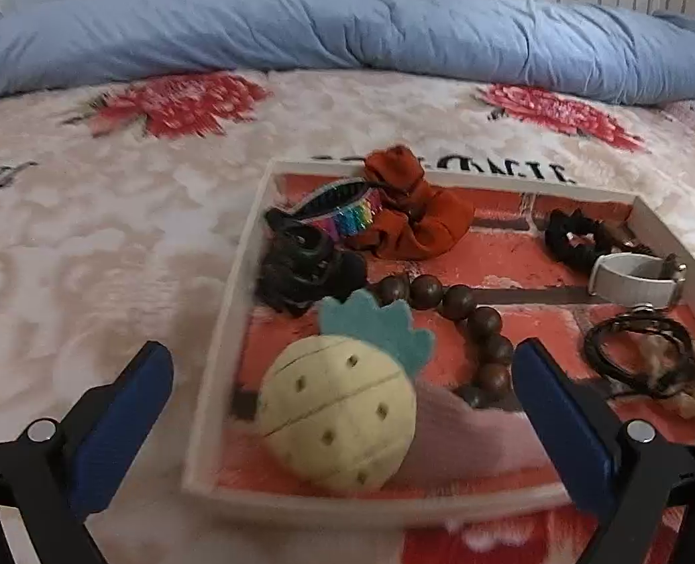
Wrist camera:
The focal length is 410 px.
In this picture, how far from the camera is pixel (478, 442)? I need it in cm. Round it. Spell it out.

Sixteen centimetres.

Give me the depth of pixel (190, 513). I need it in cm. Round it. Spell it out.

Fourteen centimetres.

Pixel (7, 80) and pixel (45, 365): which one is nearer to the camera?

Pixel (45, 365).

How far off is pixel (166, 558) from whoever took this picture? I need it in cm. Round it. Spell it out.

Twelve centimetres.

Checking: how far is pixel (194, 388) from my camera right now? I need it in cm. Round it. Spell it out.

Nineteen centimetres.

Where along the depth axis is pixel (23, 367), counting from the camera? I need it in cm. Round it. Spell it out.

Seventeen centimetres.

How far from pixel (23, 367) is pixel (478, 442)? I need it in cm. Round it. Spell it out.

Twenty-three centimetres.

